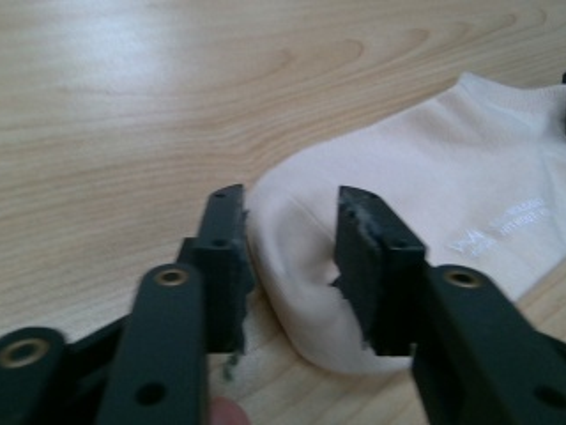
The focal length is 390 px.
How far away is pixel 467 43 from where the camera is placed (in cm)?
22.4

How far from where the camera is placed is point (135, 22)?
0.524ft

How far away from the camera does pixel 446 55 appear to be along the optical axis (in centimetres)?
21.0

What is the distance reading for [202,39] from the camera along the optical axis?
0.165 metres

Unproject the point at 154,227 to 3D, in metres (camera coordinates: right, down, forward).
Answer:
(-0.039, 0.005, 0.113)

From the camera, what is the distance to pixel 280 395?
0.098m

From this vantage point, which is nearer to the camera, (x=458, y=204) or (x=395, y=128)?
(x=458, y=204)

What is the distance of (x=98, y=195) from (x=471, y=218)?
122 mm

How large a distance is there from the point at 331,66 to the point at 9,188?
139mm

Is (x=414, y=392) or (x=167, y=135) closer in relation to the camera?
(x=414, y=392)

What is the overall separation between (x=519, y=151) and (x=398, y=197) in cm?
7.6

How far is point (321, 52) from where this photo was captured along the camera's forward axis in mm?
182

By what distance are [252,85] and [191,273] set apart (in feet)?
0.355

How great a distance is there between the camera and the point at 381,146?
0.499ft

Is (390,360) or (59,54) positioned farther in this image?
(59,54)

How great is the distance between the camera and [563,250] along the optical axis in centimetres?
15.1

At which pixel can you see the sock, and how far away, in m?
[453,177], 0.150 m

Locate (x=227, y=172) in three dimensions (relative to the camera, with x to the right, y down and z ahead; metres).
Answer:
(-0.019, -0.014, 0.131)
